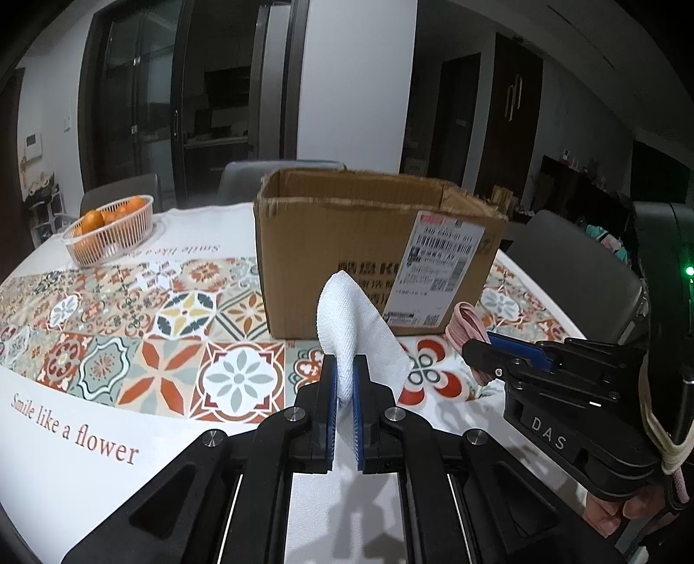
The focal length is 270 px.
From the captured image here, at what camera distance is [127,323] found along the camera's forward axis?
265mm

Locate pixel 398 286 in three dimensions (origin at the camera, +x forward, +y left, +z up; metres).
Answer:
(0.249, -0.052, 0.008)

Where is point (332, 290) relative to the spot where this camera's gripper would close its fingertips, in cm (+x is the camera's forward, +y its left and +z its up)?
(2.0, 0.6, 3.8)

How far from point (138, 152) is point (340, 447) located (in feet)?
6.37

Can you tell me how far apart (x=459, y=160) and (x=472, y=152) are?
0.965ft

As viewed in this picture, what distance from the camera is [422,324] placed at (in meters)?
0.29

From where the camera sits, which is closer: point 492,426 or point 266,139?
point 492,426

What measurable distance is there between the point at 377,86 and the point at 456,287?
4.523 ft

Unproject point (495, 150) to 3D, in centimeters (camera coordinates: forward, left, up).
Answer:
(199.2, -146.1, 139.1)

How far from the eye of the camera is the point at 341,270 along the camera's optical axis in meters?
0.23

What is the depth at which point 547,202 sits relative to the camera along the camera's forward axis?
2020 millimetres

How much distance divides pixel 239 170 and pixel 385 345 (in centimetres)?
69.4

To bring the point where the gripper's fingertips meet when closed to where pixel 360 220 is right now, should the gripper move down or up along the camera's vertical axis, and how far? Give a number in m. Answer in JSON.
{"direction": "up", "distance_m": 0.094}

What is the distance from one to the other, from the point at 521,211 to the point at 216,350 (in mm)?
2820

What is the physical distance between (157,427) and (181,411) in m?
0.03

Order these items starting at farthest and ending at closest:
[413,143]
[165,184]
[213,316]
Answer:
[413,143]
[165,184]
[213,316]

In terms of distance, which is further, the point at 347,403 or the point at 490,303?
the point at 490,303

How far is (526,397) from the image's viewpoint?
9.2 centimetres

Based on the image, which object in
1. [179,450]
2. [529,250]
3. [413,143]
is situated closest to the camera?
[179,450]

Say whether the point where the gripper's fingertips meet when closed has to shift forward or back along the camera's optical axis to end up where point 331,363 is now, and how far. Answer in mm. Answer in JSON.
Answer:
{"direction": "back", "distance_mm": 18}

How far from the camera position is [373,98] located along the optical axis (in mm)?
1134

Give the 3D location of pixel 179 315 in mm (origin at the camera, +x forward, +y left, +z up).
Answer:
(292, 208, -25)

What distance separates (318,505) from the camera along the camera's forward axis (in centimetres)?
14.7

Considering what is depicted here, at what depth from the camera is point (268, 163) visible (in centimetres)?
65.7

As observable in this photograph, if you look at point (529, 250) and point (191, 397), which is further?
point (529, 250)

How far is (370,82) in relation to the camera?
1074 mm

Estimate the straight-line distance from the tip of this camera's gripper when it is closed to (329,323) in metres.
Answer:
0.02
